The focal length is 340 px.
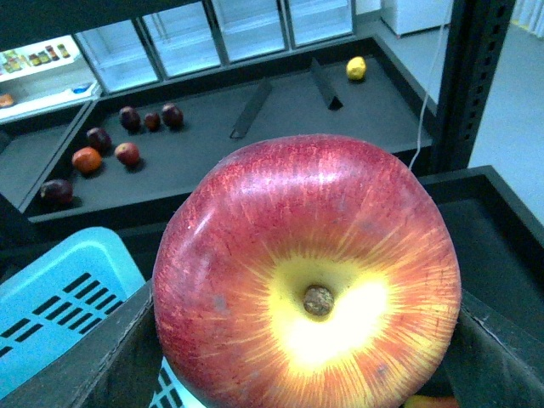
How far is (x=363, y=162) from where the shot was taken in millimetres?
70

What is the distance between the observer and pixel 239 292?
0.220 ft

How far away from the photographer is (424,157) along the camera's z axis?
793 millimetres

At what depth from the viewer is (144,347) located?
7.2 cm

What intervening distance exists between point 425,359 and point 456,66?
2.275ft

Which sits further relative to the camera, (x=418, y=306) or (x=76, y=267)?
(x=76, y=267)

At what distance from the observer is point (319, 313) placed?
7.1 centimetres

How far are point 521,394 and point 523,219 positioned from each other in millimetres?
651

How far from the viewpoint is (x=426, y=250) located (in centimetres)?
6.9

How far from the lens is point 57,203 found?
102.4 cm

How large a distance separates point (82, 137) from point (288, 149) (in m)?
1.40

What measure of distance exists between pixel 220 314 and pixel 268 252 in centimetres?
1.5

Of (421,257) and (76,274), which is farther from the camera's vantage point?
(76,274)

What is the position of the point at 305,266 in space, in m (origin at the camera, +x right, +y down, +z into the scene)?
(0.007, 0.012, 0.069)

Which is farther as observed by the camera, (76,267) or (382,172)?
(76,267)

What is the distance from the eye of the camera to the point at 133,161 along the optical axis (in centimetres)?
111.0

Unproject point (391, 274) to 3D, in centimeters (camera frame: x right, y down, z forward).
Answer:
(2.4, 1.4, 6.9)

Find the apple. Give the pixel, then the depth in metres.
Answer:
(310, 272), 0.070 metres

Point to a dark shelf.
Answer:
(280, 119)
